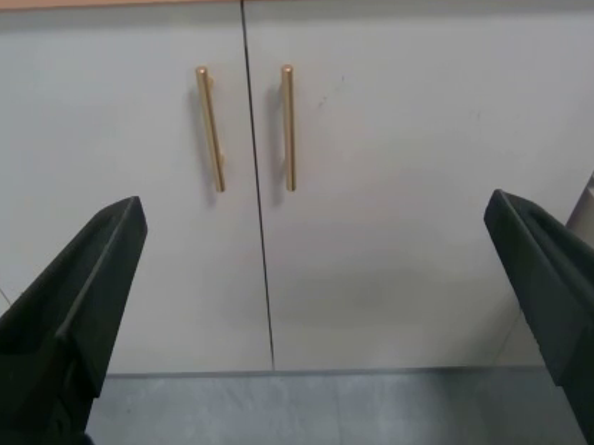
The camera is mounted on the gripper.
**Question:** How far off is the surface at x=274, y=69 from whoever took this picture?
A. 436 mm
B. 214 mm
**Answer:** A. 436 mm

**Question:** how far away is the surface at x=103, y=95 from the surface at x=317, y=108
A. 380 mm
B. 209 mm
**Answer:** B. 209 mm

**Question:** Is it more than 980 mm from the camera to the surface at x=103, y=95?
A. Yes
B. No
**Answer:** B. No

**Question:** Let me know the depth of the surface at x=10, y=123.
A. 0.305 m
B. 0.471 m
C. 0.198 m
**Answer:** B. 0.471 m

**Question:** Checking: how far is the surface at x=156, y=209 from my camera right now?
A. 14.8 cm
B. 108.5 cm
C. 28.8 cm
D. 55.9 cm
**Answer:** D. 55.9 cm

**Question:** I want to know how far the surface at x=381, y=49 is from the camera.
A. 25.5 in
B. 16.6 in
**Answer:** B. 16.6 in

